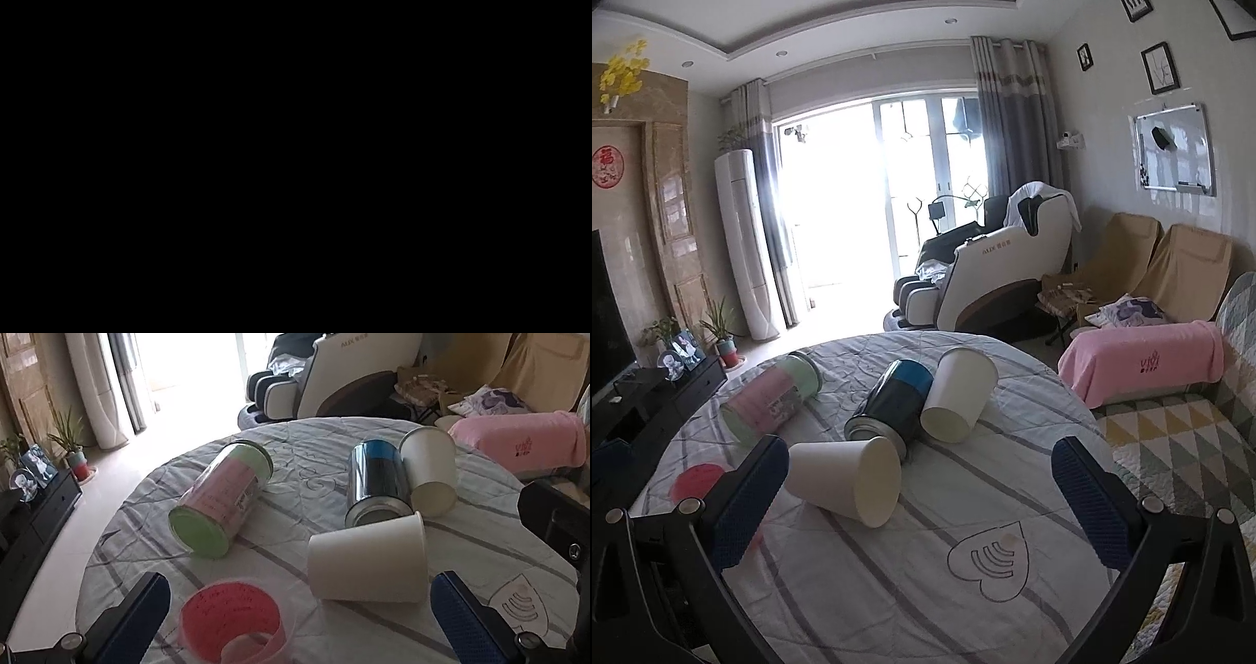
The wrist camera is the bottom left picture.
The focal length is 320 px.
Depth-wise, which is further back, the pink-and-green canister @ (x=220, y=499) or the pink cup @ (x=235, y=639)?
The pink-and-green canister
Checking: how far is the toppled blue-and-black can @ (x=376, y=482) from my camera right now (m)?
0.286 meters
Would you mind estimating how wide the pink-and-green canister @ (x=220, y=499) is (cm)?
6.3 centimeters
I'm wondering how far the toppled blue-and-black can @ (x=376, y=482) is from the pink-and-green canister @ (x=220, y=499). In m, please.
0.147 meters
